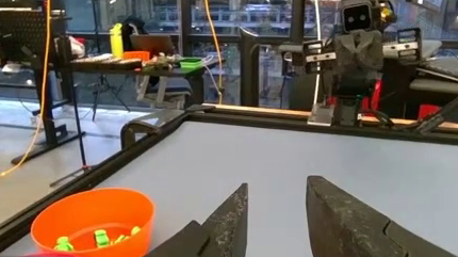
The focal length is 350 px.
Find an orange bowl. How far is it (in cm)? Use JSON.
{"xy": [109, 209], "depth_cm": 40.4}
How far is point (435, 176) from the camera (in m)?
0.545
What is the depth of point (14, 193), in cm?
234.9
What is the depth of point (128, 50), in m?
2.666
